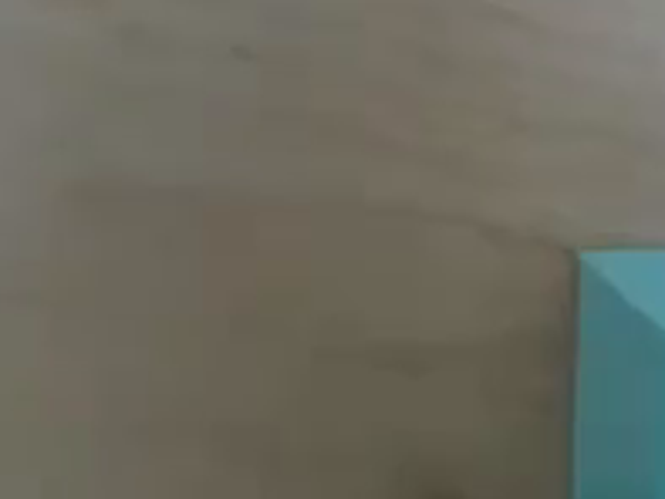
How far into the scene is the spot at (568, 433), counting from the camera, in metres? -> It's about 0.104 metres away.
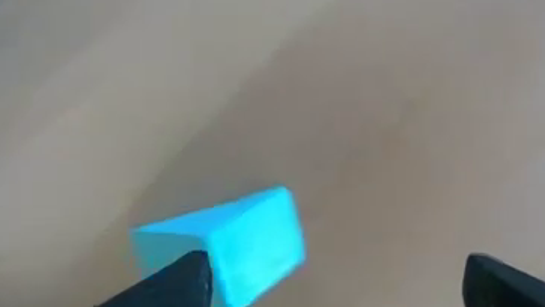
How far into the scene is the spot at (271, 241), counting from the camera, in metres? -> It's about 0.159 metres away.
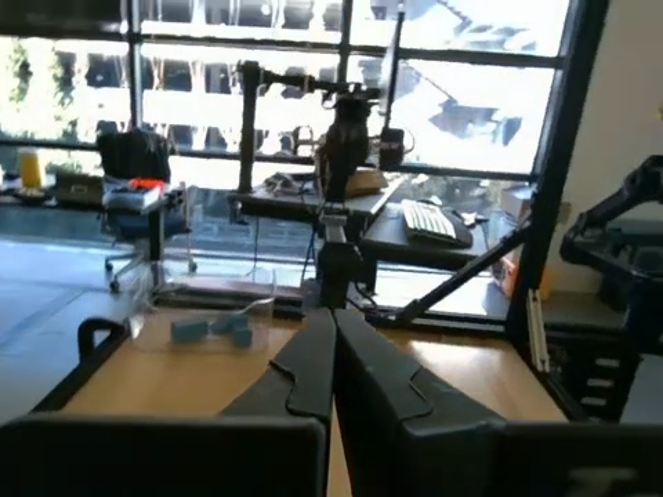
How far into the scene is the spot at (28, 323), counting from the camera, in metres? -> It's about 2.350 metres away.
